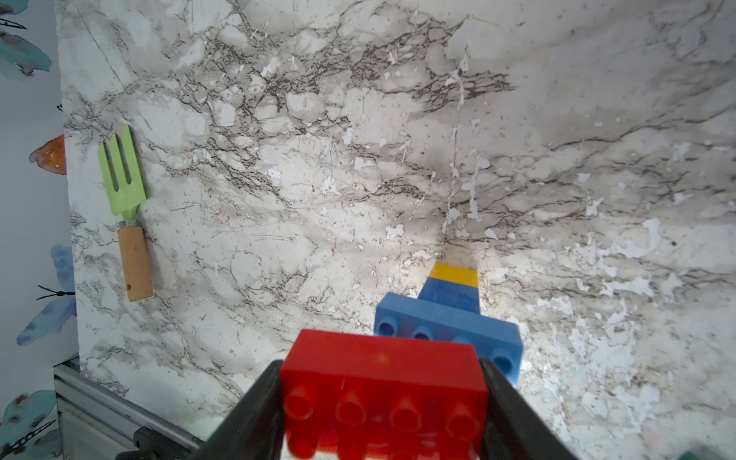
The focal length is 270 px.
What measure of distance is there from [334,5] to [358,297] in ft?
0.753

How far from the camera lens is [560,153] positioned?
17.5cm

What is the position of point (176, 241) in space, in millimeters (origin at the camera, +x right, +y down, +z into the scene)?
(-222, 13, 316)

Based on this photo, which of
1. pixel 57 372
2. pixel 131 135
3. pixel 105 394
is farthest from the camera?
pixel 57 372

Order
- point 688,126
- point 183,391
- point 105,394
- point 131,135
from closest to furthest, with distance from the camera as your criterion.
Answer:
point 688,126
point 131,135
point 183,391
point 105,394

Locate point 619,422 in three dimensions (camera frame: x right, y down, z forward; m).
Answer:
(0.170, 0.122, 0.181)

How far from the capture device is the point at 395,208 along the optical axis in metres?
0.219

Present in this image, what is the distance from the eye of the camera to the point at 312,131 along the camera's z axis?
0.780 feet

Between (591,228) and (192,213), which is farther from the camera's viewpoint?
(192,213)

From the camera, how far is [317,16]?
0.735 ft

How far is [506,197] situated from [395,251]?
0.092 m

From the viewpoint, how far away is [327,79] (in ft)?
0.745

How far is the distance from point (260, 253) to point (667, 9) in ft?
1.109

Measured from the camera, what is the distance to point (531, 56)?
0.175m

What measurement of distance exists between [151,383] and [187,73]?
1.198ft

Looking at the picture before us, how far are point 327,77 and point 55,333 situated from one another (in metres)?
0.583

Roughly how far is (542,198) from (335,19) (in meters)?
0.207

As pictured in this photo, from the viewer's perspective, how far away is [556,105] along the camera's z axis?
173 mm

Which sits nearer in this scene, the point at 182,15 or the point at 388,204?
the point at 388,204

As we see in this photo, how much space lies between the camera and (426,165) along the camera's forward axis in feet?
0.678

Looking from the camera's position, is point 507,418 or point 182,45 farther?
point 182,45

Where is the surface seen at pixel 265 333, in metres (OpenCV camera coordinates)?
(-0.107, 0.100, 0.284)

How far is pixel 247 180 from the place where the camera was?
0.882 feet
